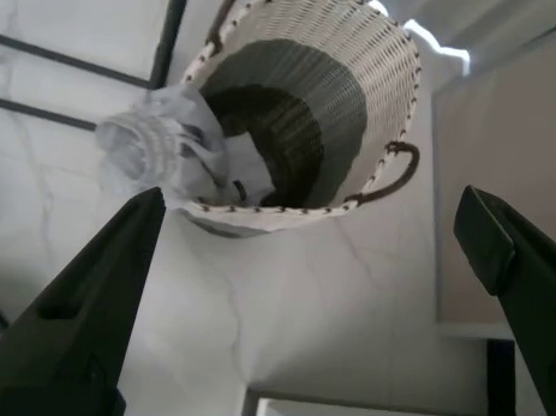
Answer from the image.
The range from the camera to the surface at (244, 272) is 38 inches.
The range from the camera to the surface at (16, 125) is 33 inches.
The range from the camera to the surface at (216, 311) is 36 inches.
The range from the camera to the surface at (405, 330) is 44 inches.
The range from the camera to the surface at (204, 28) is 42 inches.
